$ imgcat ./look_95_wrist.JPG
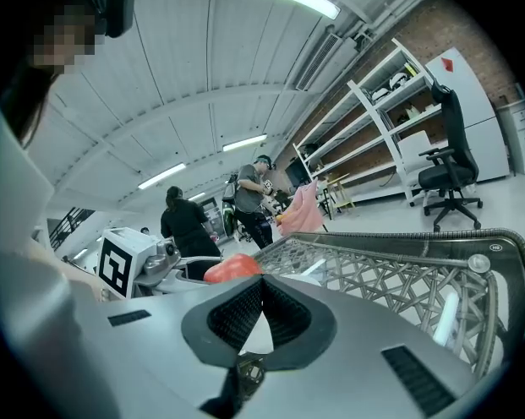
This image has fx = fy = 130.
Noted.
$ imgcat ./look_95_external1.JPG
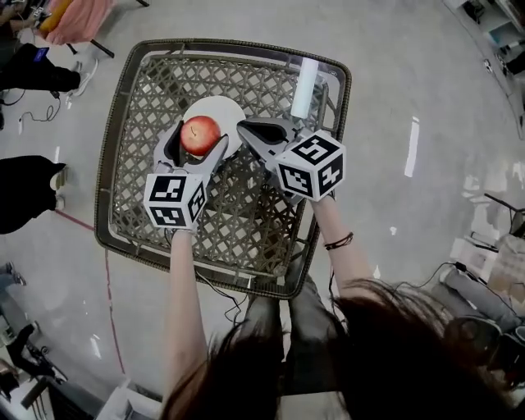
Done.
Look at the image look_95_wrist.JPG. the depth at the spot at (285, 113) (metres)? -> About 3.12 metres.
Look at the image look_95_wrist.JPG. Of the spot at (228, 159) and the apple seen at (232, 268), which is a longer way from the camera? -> The spot at (228, 159).
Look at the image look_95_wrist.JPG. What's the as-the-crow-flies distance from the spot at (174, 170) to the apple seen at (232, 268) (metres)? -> About 3.33 metres.
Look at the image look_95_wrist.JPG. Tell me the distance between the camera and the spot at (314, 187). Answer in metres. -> About 1.53 metres.
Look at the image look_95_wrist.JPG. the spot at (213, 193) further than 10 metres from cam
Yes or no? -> No.
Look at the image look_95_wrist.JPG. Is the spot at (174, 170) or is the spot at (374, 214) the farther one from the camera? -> The spot at (174, 170).
